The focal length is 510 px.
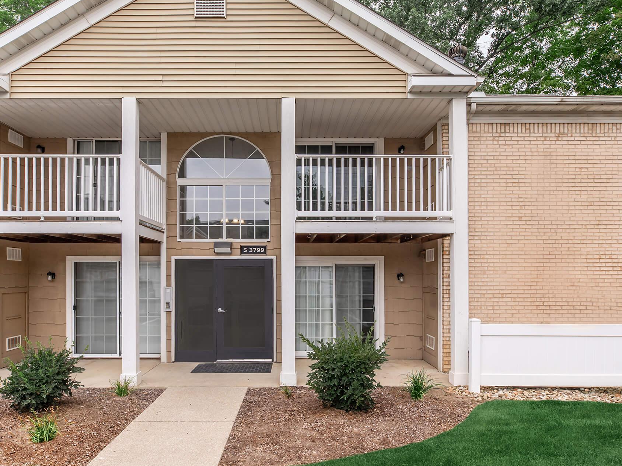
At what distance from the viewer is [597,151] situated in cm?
920

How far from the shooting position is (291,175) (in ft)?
27.0

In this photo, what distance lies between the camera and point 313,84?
823 centimetres

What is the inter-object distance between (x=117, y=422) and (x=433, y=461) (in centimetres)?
391

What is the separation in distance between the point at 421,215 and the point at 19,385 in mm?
6244

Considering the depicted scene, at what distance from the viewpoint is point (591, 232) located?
30.2ft

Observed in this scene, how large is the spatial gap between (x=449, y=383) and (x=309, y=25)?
20.5 ft

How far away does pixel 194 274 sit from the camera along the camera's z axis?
1030cm

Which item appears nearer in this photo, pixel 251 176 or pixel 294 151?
pixel 294 151

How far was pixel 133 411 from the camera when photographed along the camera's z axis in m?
7.02

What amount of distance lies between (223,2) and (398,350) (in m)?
7.30

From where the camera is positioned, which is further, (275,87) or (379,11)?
(379,11)

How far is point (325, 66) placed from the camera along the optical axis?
824 centimetres

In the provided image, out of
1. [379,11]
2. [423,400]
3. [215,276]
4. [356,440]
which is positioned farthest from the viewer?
[379,11]

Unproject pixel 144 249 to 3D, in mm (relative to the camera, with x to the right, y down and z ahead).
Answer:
(-3422, 323, 10467)

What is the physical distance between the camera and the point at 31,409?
6.73m

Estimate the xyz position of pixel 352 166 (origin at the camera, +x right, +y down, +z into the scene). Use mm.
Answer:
(878, -1409, 10796)

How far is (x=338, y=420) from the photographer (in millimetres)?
6518

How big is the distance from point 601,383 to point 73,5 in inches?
389

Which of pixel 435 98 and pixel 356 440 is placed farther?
pixel 435 98

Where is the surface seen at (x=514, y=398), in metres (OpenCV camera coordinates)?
(2.96, 2.41, 7.63)

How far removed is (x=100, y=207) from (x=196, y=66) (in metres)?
3.81

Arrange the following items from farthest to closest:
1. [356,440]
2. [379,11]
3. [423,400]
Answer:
1. [379,11]
2. [423,400]
3. [356,440]
